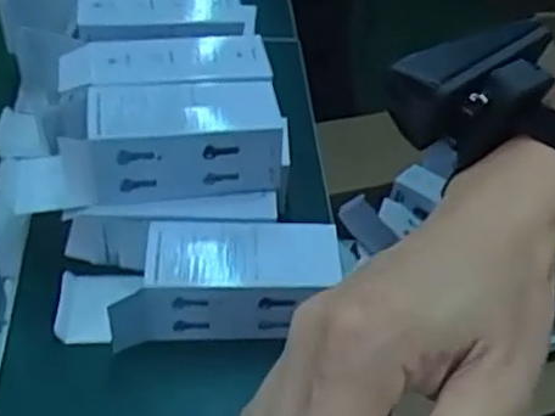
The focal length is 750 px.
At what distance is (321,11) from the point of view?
1455mm

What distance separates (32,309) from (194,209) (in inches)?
6.17

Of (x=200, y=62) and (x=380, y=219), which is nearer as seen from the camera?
(x=200, y=62)

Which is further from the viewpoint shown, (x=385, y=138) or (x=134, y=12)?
(x=385, y=138)

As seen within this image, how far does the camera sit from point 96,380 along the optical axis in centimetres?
61.7

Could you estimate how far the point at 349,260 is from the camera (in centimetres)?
118.4

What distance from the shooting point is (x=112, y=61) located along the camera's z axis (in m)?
0.667

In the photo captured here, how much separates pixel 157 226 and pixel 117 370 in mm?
122

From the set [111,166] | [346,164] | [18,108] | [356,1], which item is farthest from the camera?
[356,1]

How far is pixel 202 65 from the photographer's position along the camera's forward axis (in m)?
0.665

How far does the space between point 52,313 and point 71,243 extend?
65mm

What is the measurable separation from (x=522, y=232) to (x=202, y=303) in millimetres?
399

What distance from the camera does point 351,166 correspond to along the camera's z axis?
1.336m

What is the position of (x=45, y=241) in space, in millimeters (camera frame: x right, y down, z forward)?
(-199, 29, 659)

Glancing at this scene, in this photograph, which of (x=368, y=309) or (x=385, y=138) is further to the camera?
(x=385, y=138)

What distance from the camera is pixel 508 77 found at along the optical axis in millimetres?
273

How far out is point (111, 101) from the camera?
0.629 meters

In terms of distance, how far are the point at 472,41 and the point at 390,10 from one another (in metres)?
0.224

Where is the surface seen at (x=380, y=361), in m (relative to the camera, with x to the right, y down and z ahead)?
(0.028, 0.042, 0.206)

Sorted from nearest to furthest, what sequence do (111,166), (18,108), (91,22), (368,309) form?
(368,309)
(111,166)
(91,22)
(18,108)

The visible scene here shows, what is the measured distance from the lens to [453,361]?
0.692 feet

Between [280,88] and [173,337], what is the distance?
0.438 m

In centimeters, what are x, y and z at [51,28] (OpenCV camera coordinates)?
(-21.2, -16.8, 71.8)
